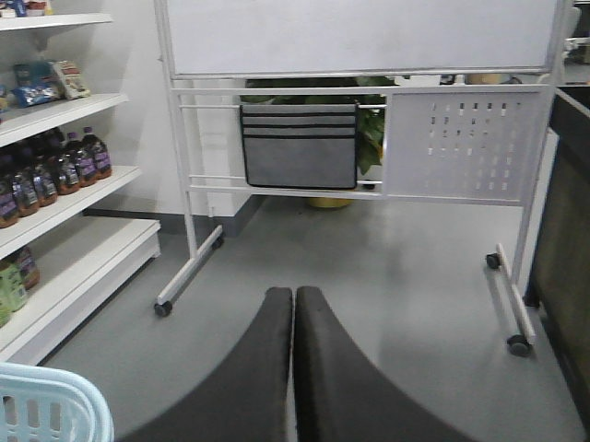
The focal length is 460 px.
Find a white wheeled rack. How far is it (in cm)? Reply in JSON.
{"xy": [467, 146], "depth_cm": 142.8}
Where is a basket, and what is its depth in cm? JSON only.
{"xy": [48, 404], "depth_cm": 35.0}
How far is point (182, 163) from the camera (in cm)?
170.3
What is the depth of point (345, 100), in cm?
157.4
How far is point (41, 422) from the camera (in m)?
0.371
